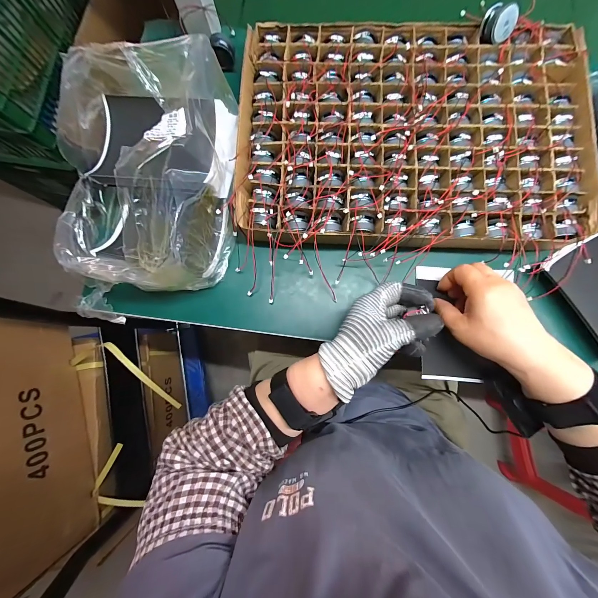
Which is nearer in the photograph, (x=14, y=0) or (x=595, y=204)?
(x=595, y=204)

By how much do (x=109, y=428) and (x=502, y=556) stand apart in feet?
2.204

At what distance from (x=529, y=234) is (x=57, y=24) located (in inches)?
43.07

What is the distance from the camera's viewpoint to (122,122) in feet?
1.091

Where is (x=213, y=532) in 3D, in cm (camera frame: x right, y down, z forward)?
(-6.6, 18.0, 20.1)

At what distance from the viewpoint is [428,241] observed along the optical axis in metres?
0.301

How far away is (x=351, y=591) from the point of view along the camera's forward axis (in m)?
0.153

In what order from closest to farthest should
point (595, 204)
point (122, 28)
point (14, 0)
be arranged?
point (595, 204)
point (14, 0)
point (122, 28)

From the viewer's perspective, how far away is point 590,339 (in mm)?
315

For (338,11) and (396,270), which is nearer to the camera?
(396,270)

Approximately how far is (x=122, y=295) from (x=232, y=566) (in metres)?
0.307

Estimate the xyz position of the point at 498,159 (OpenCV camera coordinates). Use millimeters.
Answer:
(240, -167, 312)

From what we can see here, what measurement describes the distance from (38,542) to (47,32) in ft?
3.448

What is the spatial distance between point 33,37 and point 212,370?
1.006 m

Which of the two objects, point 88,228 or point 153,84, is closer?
point 153,84

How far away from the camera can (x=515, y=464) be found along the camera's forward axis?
0.934 metres

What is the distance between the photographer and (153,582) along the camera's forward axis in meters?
0.172

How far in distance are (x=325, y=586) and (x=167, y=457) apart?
17.0cm

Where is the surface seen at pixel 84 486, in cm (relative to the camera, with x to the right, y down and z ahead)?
(-40.8, 35.6, 49.6)

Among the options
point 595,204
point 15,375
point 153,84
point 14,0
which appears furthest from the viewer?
point 14,0

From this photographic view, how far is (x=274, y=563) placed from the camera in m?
0.173

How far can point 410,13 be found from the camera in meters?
0.565

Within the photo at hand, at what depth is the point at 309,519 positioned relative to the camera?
196 millimetres
